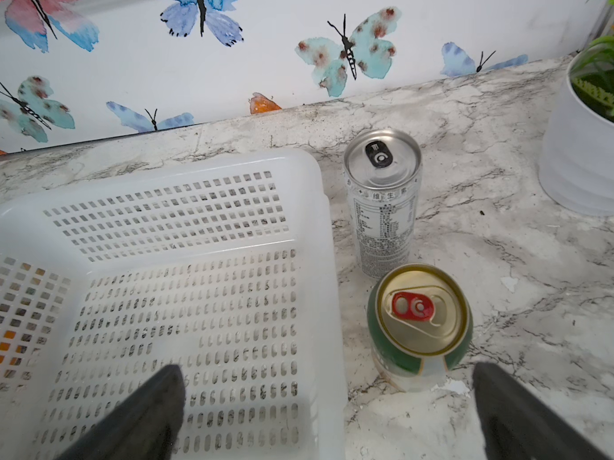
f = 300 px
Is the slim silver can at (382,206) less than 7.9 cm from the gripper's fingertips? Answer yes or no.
no
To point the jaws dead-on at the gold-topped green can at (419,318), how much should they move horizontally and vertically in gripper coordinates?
right by 5.7 cm; down by 4.4 cm
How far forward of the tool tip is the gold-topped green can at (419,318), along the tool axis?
roughly 7.2 cm
